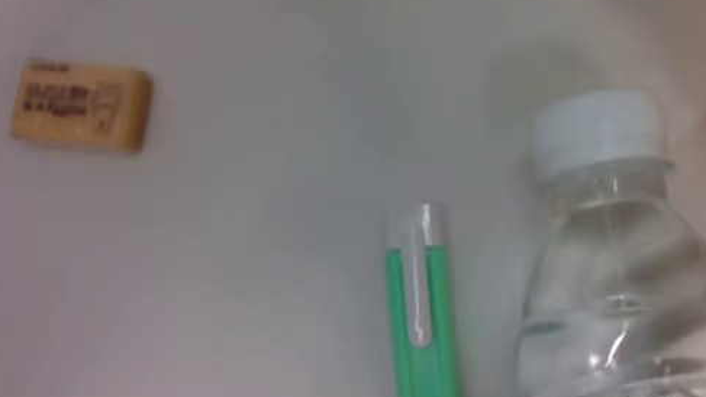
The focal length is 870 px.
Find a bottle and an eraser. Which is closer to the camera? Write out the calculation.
Bottle: pixel (644, 331), depth ≈ 20.0 cm
Eraser: pixel (83, 106), depth ≈ 23.6 cm
Compare the depths: 20.0 < 23.6
Answer: bottle
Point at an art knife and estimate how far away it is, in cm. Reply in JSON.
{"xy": [428, 360], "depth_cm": 21.8}
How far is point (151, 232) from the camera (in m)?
0.239
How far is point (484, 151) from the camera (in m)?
0.240
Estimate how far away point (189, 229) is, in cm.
23.9
